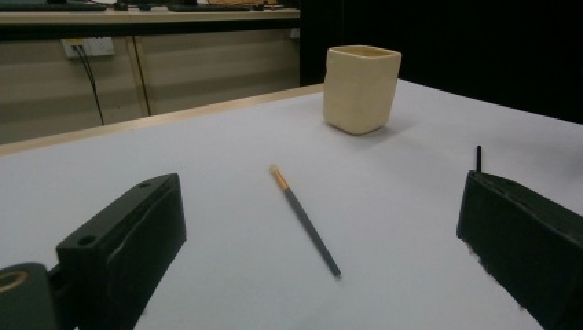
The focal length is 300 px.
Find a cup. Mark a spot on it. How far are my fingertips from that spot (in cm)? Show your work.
Where the fingertips would meet: at (317, 185), depth ≈ 11.4 cm
Cup: at (363, 66), depth ≈ 37.8 cm
Forward = object depth − fingertip depth = 37.8 − 11.4 = 26.4 cm
Right of the fingertips ≈ 8.1 cm
Down from the fingertips ≈ -13.3 cm
Distance = √(forward² + right² + down²) = √(26.4² + 8.1² + (-13.3)²) = 30.7 cm
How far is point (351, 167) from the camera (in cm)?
35.4
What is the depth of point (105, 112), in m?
1.34
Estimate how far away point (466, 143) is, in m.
0.42
